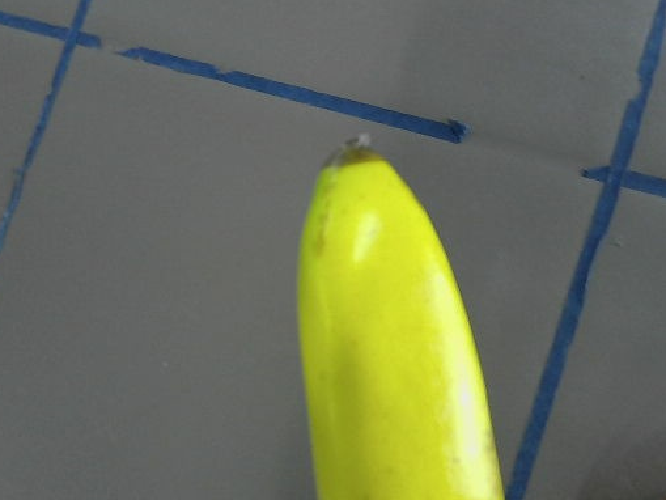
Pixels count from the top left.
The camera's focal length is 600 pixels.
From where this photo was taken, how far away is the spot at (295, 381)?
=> About 385 millimeters.
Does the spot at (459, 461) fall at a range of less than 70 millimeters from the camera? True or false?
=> False.
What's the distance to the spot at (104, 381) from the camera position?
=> About 426 millimeters.
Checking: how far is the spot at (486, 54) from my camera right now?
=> About 370 millimeters.
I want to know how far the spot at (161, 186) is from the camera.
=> About 428 millimeters.
